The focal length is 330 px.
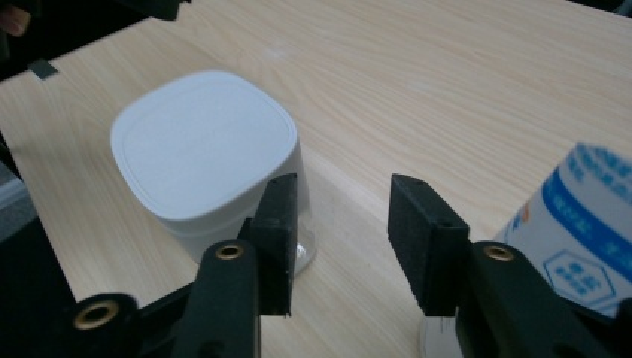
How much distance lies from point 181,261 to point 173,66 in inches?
9.91

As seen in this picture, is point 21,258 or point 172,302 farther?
point 21,258

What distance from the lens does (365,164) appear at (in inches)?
10.73

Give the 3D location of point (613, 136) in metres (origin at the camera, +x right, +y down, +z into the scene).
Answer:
(0.252, -0.036, 0.272)

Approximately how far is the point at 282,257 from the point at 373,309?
6.01 inches

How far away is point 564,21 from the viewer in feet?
1.240

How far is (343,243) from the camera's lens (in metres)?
0.232

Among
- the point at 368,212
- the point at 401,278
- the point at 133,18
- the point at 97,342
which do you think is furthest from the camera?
the point at 133,18

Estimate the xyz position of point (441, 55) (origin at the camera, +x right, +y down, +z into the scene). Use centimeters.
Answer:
(13.9, -13.5, 35.4)

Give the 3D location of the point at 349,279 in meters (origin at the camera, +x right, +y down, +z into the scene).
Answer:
(0.023, 0.067, 0.216)

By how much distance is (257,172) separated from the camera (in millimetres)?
128

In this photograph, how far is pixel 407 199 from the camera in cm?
8.8

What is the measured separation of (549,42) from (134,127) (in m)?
0.420

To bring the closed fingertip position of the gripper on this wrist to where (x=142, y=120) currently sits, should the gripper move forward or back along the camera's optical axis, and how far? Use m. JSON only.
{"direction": "forward", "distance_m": 0.041}

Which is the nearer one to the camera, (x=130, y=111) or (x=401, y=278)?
(x=130, y=111)

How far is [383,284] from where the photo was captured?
0.213 meters

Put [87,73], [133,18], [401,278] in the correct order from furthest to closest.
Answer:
[133,18]
[87,73]
[401,278]

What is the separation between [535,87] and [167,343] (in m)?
0.372

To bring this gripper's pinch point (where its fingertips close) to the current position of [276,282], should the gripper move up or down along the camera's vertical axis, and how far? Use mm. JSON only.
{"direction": "down", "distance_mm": 17}

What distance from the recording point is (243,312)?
5.3cm

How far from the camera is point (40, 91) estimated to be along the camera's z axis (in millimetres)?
370

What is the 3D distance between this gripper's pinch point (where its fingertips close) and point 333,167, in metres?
0.161

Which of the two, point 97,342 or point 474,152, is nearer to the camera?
point 97,342

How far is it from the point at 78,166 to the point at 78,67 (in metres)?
0.173

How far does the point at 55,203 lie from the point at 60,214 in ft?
0.045

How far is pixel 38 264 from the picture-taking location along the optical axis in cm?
26.5

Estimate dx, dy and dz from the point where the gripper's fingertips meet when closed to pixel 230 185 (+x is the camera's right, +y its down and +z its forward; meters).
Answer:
(-0.042, -0.004, 0.013)
